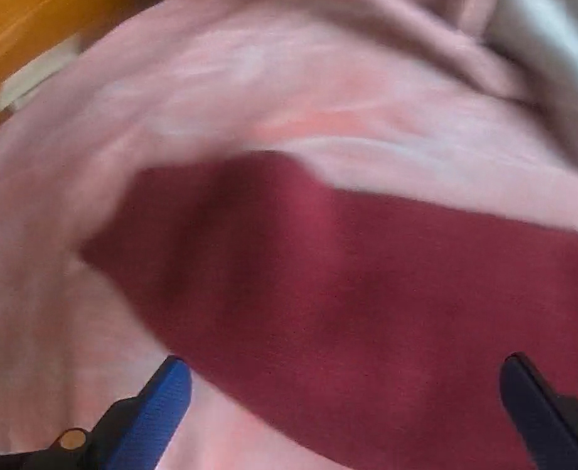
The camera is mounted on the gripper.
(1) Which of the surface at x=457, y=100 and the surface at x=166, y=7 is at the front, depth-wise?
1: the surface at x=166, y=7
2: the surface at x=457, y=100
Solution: 2
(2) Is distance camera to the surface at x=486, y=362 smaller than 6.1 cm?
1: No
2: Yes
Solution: 1
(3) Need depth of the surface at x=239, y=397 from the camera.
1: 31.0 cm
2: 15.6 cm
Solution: 2
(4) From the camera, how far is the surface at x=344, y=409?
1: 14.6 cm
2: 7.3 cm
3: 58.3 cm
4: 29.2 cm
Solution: 1
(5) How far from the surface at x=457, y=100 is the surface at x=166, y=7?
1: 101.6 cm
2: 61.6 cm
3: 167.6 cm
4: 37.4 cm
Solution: 4
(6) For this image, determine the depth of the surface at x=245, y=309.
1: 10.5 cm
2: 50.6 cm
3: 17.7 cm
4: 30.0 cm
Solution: 3
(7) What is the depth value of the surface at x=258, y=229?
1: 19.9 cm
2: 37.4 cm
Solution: 1
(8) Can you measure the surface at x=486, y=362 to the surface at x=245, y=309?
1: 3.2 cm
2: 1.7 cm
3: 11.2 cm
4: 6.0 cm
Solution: 3
